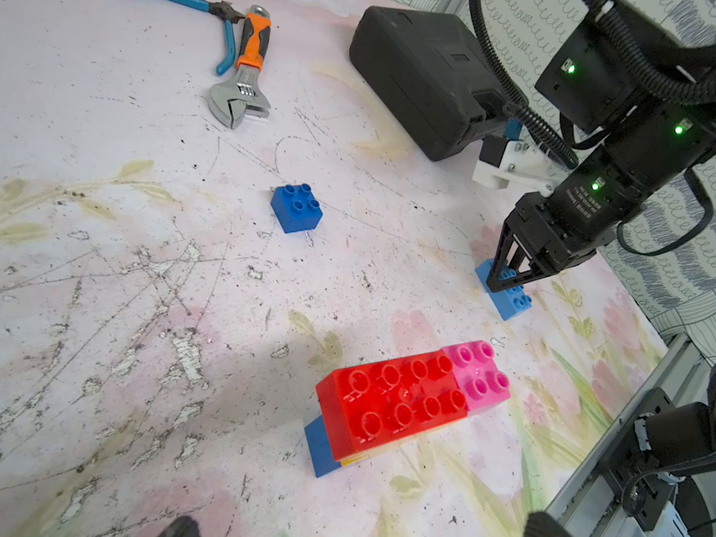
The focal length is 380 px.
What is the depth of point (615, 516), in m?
0.366
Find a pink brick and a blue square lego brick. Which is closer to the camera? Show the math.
Pink brick: at (481, 382), depth ≈ 18.5 cm
Blue square lego brick: at (296, 207), depth ≈ 31.5 cm
Comparison: 18.5 < 31.5
Closer to the camera: pink brick
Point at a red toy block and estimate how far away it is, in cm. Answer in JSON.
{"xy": [390, 399], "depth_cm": 16.3}
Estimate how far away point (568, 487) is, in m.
0.355
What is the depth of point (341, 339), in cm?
30.6
